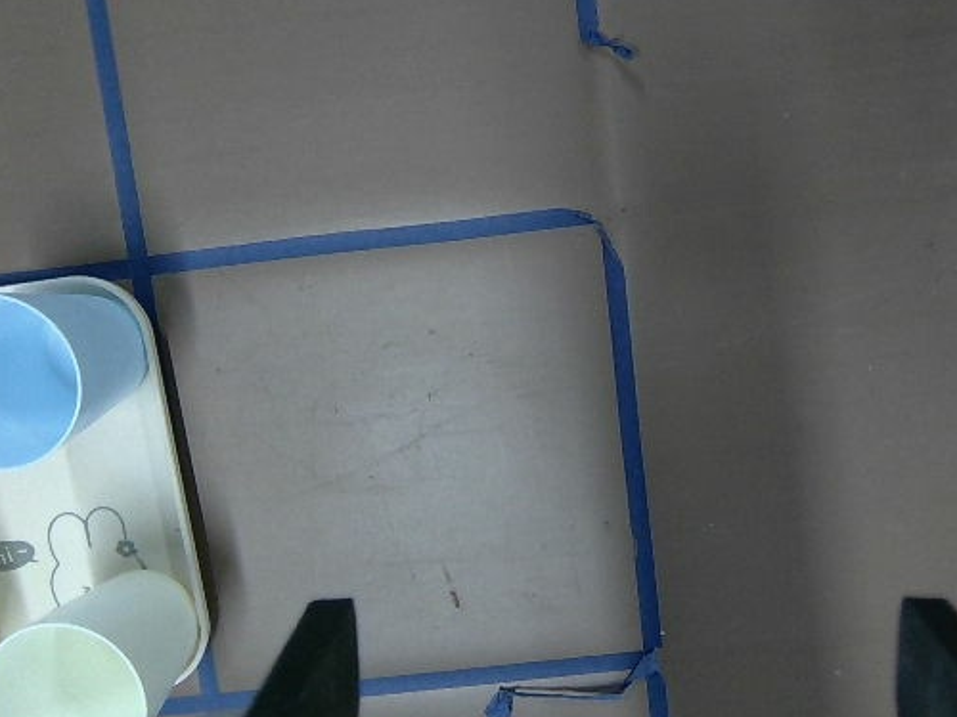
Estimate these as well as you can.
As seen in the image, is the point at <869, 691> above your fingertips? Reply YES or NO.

NO.

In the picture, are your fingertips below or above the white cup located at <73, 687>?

In the picture, the fingertips are above the white cup located at <73, 687>.

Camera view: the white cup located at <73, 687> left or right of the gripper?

left

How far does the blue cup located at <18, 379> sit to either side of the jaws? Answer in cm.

28.2 cm left or so.

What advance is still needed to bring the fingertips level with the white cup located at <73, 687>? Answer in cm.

26.6 cm.

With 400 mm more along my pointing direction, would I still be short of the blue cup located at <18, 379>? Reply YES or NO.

NO

